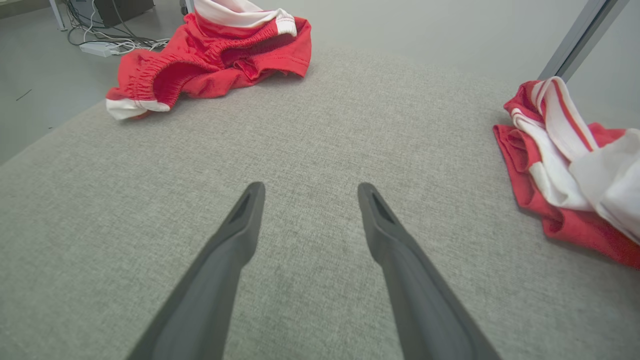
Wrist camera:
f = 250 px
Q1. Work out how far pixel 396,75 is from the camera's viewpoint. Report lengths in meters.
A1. About 0.303 m

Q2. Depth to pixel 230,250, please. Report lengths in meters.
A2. About 0.072 m

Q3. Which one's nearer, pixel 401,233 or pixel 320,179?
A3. Pixel 401,233

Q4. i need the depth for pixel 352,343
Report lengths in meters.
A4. About 0.116 m

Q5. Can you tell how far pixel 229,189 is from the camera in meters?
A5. About 0.170 m

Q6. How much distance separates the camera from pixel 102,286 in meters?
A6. About 0.132 m

